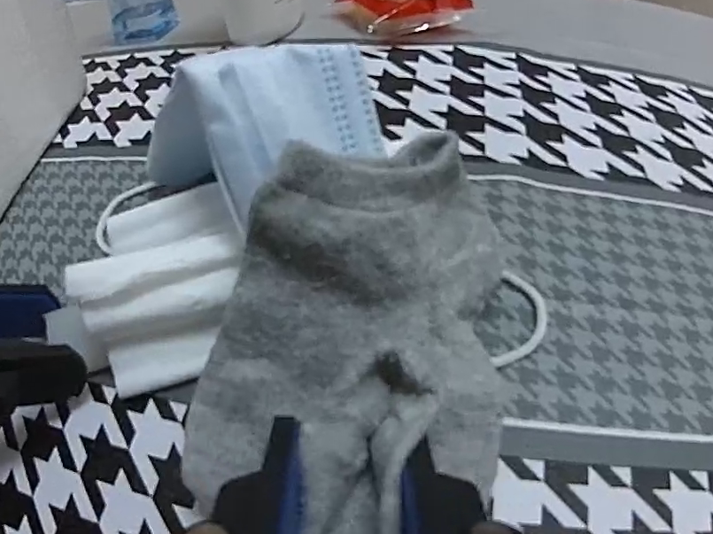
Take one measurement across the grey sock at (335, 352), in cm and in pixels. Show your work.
True span ≈ 7.2 cm
Opposite edges: (217, 334), (504, 380)
Apparent span = √((504 - 217)² + (380 - 334)²) = 291 px
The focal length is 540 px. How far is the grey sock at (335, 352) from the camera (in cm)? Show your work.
Depth = focal length × true span / apparent span = 540 × 7.2 / 291 = 13.4 cm
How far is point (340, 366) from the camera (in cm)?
12.9
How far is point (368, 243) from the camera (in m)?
0.131
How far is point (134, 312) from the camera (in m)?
0.141
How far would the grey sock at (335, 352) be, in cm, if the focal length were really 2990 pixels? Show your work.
Depth = focal length × true span / apparent span = 2990 × 7.2 / 291 = 74.0 cm
